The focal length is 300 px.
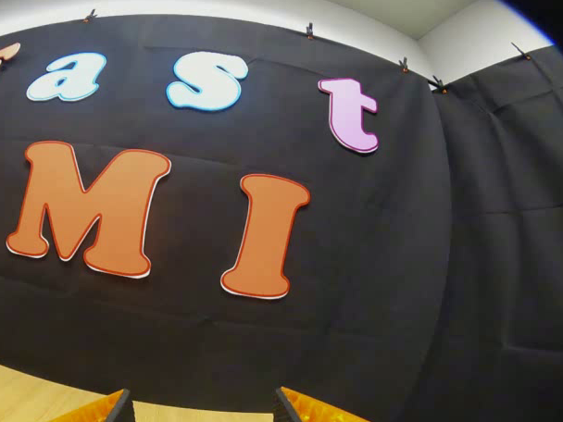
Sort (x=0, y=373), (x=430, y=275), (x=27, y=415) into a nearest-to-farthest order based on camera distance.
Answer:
(x=27, y=415) < (x=0, y=373) < (x=430, y=275)

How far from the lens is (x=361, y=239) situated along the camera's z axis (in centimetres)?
74.2

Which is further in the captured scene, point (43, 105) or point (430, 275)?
point (430, 275)

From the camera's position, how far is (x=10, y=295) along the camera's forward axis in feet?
1.46

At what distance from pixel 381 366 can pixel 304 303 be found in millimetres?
344

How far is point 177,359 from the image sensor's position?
559 millimetres

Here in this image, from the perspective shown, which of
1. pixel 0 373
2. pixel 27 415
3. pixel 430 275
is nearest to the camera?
pixel 27 415

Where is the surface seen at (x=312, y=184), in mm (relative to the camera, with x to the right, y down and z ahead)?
(77, -74, 725)

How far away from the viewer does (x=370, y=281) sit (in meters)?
0.73

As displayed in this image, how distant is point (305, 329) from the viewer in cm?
65.7

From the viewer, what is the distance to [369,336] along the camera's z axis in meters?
0.71

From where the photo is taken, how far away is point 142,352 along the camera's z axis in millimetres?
536

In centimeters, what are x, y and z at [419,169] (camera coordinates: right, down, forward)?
(42.9, -15.6, 83.9)

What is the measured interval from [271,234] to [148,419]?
56.9 centimetres

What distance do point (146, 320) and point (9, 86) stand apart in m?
0.89

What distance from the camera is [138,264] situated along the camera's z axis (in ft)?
1.82

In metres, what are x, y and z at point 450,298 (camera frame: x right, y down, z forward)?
(0.527, 0.254, 0.758)

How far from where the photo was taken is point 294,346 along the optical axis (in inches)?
25.39

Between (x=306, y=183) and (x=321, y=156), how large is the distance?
0.323ft

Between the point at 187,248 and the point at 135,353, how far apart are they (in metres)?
0.30

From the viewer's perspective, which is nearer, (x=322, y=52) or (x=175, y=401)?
(x=175, y=401)

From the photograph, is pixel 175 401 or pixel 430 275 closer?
pixel 175 401

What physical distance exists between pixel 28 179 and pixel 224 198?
477 mm
